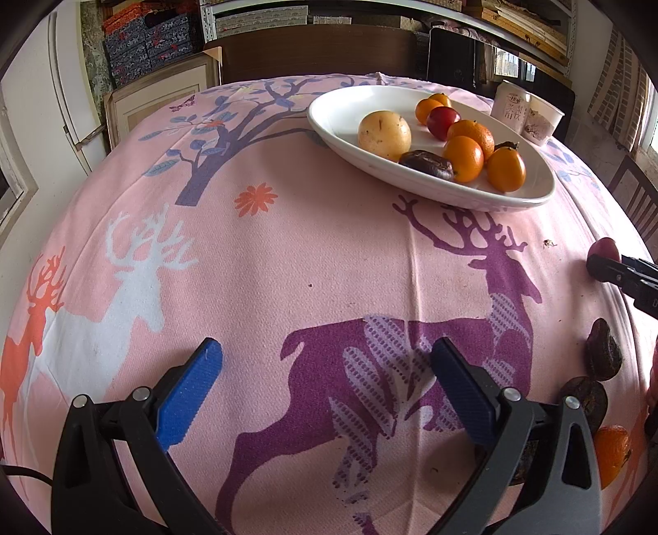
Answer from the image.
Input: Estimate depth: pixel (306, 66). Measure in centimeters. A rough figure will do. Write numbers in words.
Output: Eighty centimetres.
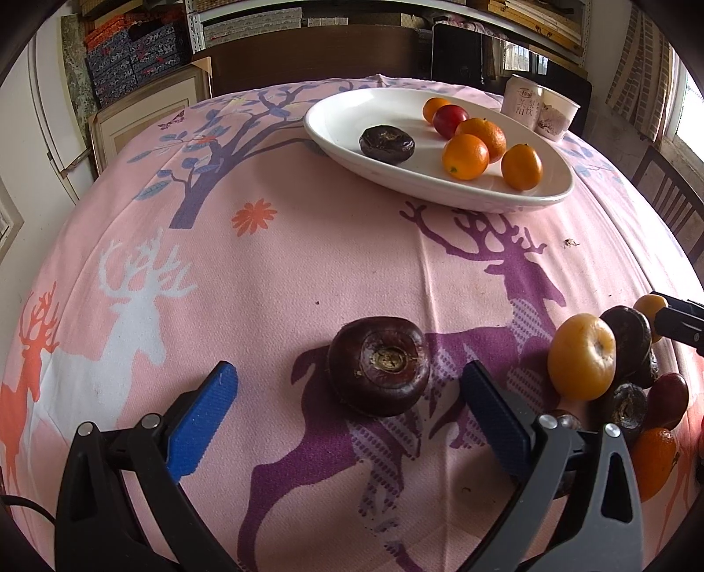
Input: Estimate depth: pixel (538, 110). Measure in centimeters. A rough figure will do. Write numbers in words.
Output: Twenty-eight centimetres.
